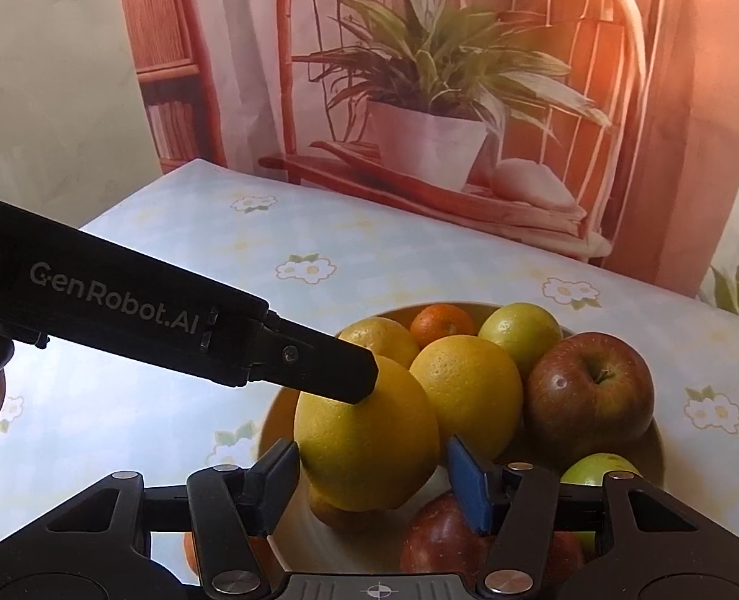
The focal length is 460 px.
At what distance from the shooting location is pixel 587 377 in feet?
0.600

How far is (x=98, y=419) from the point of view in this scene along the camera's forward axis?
0.816 ft

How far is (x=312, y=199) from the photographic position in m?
0.452

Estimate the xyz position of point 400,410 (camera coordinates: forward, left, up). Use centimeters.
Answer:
(13.6, -0.9, -3.3)

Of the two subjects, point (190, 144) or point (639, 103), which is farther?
point (190, 144)

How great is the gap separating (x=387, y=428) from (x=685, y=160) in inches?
15.41

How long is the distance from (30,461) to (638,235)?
55.0 cm

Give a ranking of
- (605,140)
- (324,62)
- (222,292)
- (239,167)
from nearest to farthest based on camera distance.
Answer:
(222,292) < (605,140) < (324,62) < (239,167)

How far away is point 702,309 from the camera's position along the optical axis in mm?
303

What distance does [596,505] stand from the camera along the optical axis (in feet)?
0.261

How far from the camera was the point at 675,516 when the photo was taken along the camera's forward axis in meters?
0.064

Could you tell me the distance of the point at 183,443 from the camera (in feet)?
0.771

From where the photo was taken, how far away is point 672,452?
20.8 centimetres

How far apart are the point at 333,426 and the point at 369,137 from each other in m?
0.448

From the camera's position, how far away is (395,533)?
18.8cm

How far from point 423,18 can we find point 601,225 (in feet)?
0.888

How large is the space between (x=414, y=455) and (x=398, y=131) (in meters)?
0.423

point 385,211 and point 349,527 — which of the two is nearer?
point 349,527

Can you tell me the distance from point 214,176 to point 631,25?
469 millimetres

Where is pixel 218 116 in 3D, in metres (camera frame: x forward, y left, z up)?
(0.606, 0.215, 0.266)

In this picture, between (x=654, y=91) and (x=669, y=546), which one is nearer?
(x=669, y=546)

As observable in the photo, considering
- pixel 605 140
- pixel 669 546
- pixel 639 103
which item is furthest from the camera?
pixel 605 140

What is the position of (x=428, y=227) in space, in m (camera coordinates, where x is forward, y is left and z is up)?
(0.402, -0.051, 0.064)
